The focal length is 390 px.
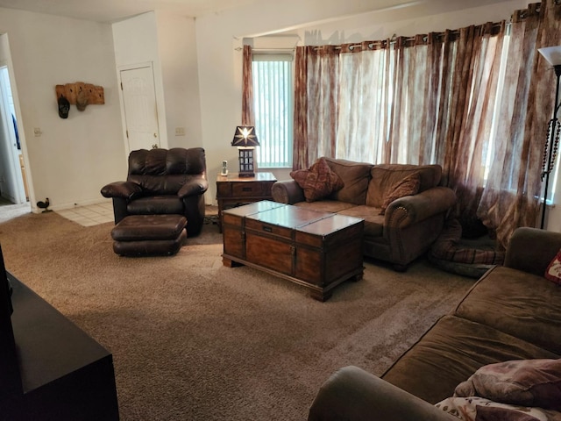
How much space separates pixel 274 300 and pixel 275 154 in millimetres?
2980

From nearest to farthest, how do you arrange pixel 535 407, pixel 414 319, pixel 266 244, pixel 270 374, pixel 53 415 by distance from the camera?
pixel 535 407, pixel 53 415, pixel 270 374, pixel 414 319, pixel 266 244

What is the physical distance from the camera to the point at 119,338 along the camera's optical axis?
248 centimetres

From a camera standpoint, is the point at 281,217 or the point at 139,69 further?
the point at 139,69

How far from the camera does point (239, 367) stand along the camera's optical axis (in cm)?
220

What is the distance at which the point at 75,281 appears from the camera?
332 cm

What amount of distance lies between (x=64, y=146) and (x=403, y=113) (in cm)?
477

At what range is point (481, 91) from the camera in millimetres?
3643

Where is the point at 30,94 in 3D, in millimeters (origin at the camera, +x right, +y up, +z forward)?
(-3420, 1587, 5266)

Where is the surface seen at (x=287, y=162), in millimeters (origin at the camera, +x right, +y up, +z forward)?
(95, 688, 5547)

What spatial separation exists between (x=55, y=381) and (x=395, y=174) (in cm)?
356

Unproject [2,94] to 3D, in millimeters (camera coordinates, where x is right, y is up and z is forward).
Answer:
(-4176, 1743, 5781)

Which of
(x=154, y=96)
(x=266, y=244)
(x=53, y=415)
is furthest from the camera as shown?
(x=154, y=96)

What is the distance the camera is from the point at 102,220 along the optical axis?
519cm

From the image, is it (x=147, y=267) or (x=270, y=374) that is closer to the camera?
(x=270, y=374)

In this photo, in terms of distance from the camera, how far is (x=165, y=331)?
8.36 feet

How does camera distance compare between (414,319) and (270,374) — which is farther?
(414,319)

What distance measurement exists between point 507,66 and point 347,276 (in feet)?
7.67

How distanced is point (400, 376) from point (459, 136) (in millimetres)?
3033

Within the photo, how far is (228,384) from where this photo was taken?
2061 mm

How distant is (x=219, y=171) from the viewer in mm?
5742

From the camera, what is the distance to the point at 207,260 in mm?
3746

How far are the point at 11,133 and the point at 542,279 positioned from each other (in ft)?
22.4
